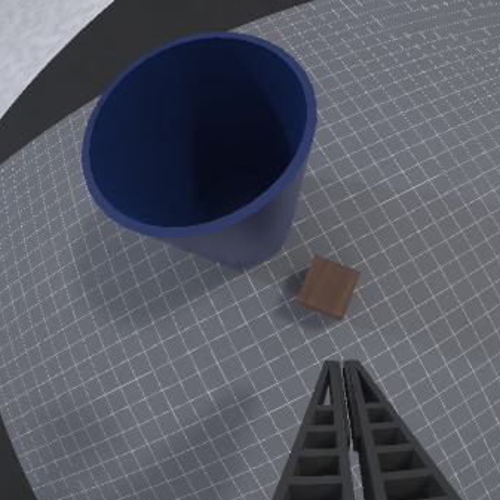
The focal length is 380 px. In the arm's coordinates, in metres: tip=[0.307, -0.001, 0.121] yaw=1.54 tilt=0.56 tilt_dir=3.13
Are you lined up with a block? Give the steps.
Block: at (328, 288)
Spot straight below the gripper: (329, 359)
Offset right in the picture ≈ -0.001 m
Offset up in the picture ≈ 0.032 m
Picture right, in the arm's axes = (cos(yaw), sin(yaw)) = (cos(1.54), sin(1.54)) = (0.031, 1.000)
Picture up, in the arm's axes = (-sin(yaw), cos(yaw)) = (-1.000, 0.031)
Move = offset right × picture right + offset up × picture up = -0.001 × (0.031, 1.000) + 0.032 × (-1.000, 0.031) = (-0.032, 0.000) m
New position = tip + move = (0.307, -0.001) + (-0.032, 0.000) = (0.275, -0.001) m
Length of the move = √((-0.032)² + 0.000²) = 0.032 m
Lined up (within 0.02 m)? 0.032 ≥ 0.02, so no
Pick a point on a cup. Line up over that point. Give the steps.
Cup: at (205, 146)
Spot straight below the gripper: (329, 359)
Offset right in the picture ≈ -0.058 m
Offset up in the picture ≈ 0.098 m
Picture right, in the arm's axes = (cos(yaw), sin(yaw)) = (cos(1.54), sin(1.54)) = (0.031, 1.000)
Picture up, in the arm's axes = (-sin(yaw), cos(yaw)) = (-1.000, 0.031)
Move = offset right × picture right + offset up × picture up = -0.058 × (0.031, 1.000) + 0.098 × (-1.000, 0.031) = (-0.100, -0.055) m
New position = tip + move = (0.307, -0.001) + (-0.100, -0.055) = (0.207, -0.056) m
Length of the move = √((-0.100)² + (-0.055)²) = 0.114 m
Lined up before moving (within 0.02 m)? 0.114 ≥ 0.02, so no
